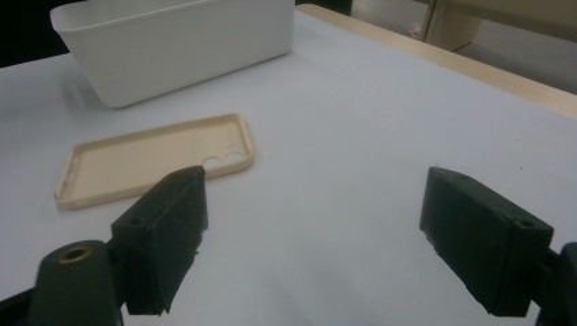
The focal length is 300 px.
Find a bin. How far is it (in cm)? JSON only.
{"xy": [176, 48], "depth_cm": 33.5}
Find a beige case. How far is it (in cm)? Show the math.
Pixel: (150, 159)
Edges: (59, 181), (250, 137)
Size in pixels = √((250 − 59)² + (181 − 137)²) = 196 px
Real size ≈ 17.3 cm
Distance from the camera = focal length × real size ÷ size in pixels = 300 × 17.3 ÷ 196 = 26.5 cm
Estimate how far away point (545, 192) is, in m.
0.238
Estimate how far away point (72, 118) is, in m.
0.335
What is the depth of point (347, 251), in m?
0.208
